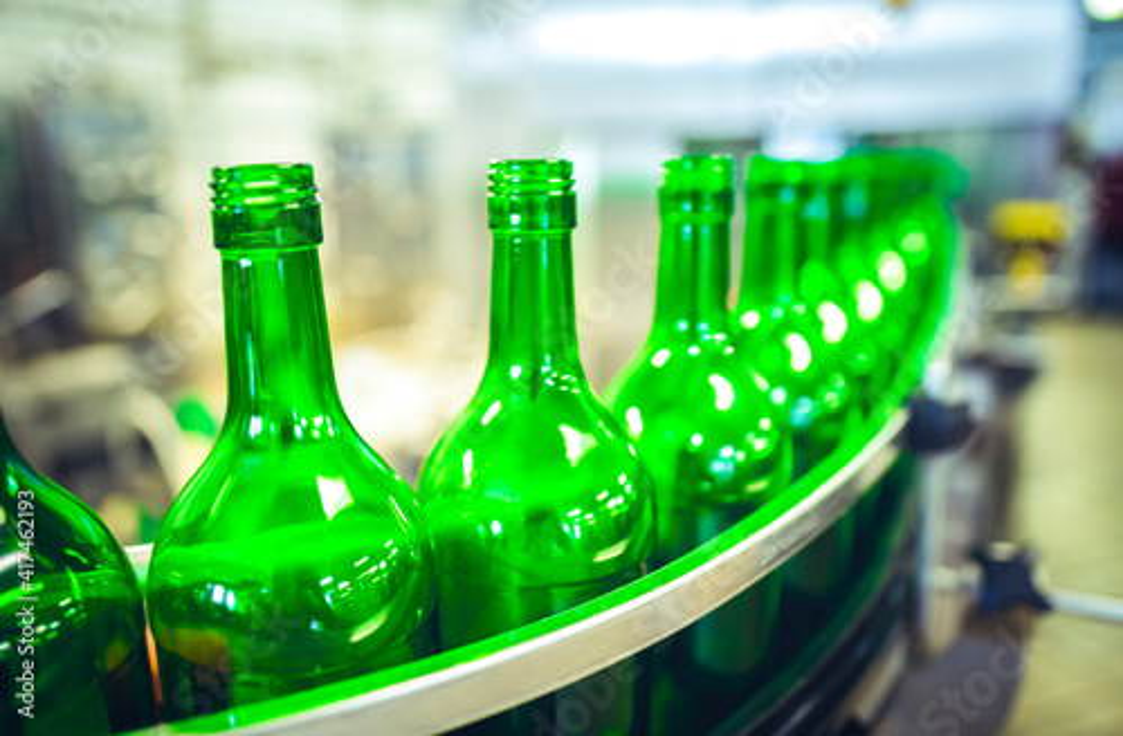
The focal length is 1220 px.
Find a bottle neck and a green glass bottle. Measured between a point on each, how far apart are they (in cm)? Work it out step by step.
Bottle neck: pixel (277, 344), depth ≈ 35.0 cm
Green glass bottle: pixel (704, 425), depth ≈ 44.7 cm
Difference in the image plane ≈ 13.7 cm
Depth difference = 44.7 - 35.0 = 9.7 cm
Straight-line distance = √(difference in the image plane² + depth difference²) = √(13.7² + 9.7²) = 16.8 cm
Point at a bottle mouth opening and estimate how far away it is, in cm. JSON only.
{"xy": [266, 207], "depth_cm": 33.0}
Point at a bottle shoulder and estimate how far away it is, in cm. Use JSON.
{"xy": [290, 494], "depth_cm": 35.7}
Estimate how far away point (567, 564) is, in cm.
39.3
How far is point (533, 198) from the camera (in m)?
0.370
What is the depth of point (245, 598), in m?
0.350
